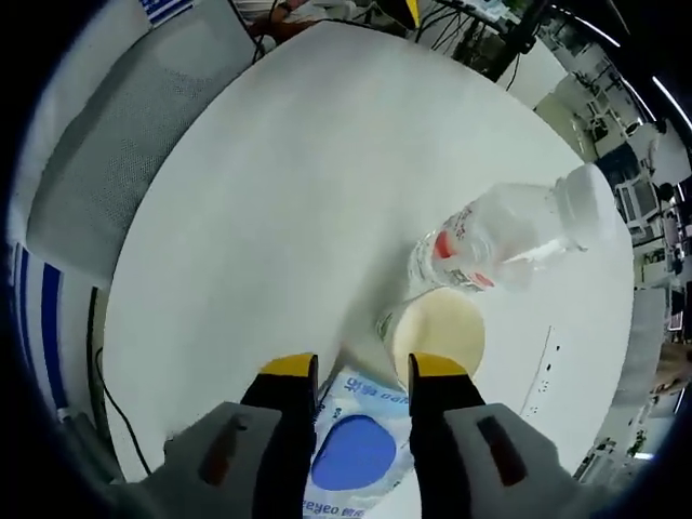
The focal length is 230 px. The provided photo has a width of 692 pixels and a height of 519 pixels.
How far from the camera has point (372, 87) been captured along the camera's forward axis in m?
0.260

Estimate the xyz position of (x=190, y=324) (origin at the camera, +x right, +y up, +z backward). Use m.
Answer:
(-0.164, -0.072, -0.170)

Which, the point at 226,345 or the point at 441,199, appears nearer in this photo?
the point at 226,345

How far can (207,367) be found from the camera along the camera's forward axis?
16.4 centimetres

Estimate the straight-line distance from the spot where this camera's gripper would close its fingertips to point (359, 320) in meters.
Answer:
0.069

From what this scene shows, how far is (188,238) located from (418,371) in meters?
0.234

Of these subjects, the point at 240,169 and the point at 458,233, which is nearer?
the point at 458,233

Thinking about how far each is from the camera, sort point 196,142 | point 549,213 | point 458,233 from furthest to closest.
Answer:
1. point 196,142
2. point 458,233
3. point 549,213

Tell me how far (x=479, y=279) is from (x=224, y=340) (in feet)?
0.692

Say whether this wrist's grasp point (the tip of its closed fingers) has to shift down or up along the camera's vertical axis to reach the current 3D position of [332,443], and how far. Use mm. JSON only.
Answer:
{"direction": "down", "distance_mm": 124}

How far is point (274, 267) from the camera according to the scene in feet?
0.639

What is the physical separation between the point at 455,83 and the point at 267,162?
344mm

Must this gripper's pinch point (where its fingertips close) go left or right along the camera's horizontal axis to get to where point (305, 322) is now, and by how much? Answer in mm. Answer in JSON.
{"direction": "left", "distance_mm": 58}

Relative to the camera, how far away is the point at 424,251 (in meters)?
0.175

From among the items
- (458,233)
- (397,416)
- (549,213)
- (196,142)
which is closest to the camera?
(549,213)

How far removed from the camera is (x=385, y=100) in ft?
0.842

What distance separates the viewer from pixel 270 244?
7.82 inches

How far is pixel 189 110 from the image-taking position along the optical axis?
0.213m

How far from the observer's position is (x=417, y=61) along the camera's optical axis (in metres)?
0.296

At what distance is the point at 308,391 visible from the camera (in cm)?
7.5

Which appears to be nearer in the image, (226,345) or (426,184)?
(226,345)

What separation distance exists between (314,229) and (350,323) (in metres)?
0.091

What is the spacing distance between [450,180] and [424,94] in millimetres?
154

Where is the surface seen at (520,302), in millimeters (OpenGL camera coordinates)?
(197, -62, -222)

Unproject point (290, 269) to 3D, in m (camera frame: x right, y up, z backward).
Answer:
(-0.061, -0.016, -0.197)

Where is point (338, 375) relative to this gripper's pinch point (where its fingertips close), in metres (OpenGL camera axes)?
(-0.028, -0.048, -0.042)

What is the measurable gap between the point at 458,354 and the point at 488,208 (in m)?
0.088
